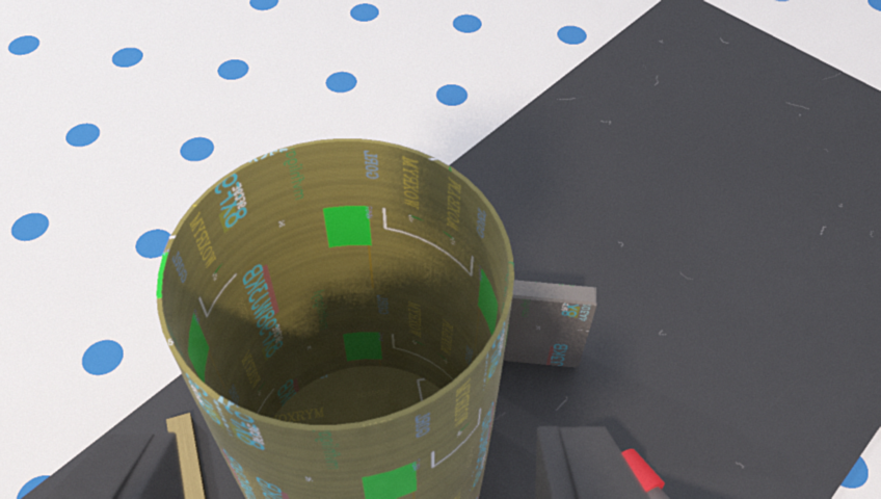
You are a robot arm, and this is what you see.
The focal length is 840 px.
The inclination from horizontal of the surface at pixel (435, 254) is 90 degrees.
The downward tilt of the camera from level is 53 degrees.
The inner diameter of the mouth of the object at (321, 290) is 8.0 cm.
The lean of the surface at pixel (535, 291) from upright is 89 degrees.
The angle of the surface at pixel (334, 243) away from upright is 0 degrees.
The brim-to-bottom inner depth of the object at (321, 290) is 11.9 cm.
